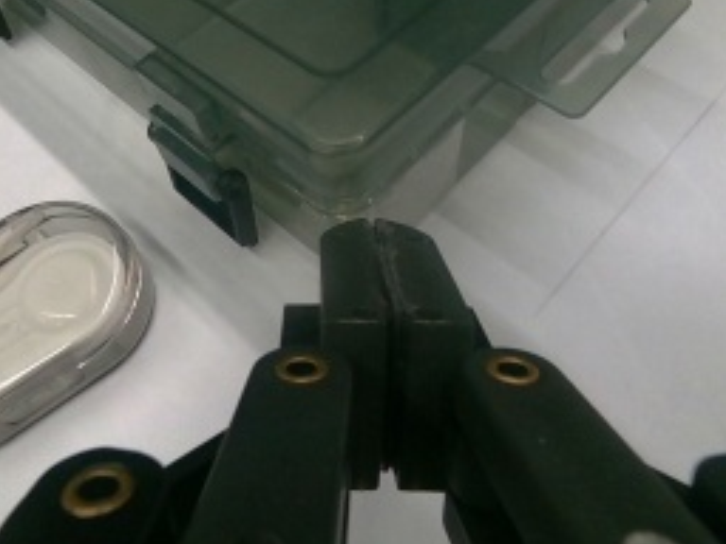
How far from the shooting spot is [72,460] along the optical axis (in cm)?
5.8

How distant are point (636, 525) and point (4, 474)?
0.407 feet

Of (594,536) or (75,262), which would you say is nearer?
(594,536)

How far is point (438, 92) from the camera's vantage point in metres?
0.11

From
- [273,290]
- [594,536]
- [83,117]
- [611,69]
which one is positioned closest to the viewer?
[594,536]

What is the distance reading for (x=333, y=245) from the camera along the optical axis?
98 mm

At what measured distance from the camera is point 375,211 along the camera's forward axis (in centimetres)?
11.0

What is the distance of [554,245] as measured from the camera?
0.468 feet

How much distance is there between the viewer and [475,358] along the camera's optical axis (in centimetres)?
7.4

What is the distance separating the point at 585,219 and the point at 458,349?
8.2 centimetres

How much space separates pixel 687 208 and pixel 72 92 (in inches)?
6.58

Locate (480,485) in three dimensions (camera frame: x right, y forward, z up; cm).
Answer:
(1.3, 6.9, -2.4)

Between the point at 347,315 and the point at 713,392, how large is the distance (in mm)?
87

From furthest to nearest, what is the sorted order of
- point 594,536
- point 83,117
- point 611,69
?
point 83,117, point 611,69, point 594,536

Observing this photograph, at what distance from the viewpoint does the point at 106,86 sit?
17.4cm

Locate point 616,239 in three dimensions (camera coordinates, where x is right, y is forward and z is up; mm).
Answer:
(57, 142, 7)

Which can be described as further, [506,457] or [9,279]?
[9,279]

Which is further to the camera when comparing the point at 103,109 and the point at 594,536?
the point at 103,109

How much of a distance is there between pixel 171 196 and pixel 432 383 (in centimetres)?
10.3

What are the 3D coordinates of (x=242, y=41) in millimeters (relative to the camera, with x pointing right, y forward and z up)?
(-23, 112, 43)

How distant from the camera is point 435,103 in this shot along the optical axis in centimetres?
11.2

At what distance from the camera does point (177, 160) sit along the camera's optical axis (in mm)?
128

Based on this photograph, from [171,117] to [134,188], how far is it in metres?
0.04
